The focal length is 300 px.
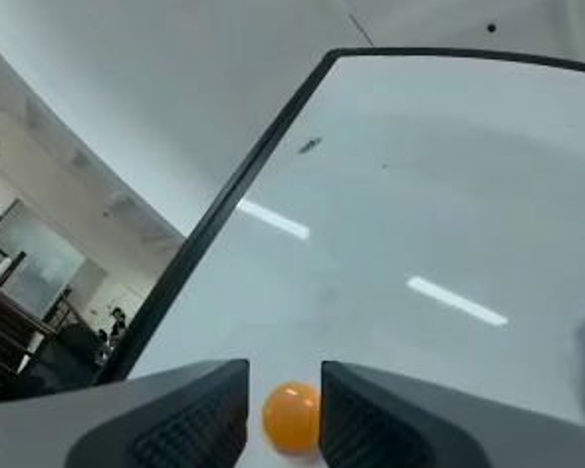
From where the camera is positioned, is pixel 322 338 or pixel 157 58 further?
pixel 157 58

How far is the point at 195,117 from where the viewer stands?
2.981 m

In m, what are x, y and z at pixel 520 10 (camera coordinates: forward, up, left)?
(1.439, 1.482, -1.568)

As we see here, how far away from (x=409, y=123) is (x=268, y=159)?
4.95 inches

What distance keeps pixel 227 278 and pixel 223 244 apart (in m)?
0.028

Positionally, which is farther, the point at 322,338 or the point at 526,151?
the point at 526,151

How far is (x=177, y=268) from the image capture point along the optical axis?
0.648 feet

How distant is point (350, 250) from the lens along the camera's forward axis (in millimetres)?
176

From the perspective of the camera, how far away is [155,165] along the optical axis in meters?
2.827

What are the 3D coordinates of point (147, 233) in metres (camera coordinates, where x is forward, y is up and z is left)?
(5.300, -0.001, 2.732)

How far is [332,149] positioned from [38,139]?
5635mm

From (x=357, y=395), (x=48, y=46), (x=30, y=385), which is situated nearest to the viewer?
(x=357, y=395)

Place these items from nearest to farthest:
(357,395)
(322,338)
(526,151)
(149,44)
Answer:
(357,395), (322,338), (526,151), (149,44)

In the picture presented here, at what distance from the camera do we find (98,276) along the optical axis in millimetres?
5305

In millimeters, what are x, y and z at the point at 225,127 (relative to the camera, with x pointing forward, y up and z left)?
(3185, 1193, 757)

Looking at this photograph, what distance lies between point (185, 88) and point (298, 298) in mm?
3208

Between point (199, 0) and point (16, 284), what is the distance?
5.918 meters

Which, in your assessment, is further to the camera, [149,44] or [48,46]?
[149,44]

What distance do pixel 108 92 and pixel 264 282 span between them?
3.121m

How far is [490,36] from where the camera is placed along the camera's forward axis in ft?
5.503

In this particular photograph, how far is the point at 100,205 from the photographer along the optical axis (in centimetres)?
497.6

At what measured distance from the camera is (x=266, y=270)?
0.181 meters

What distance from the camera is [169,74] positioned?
2.604 m
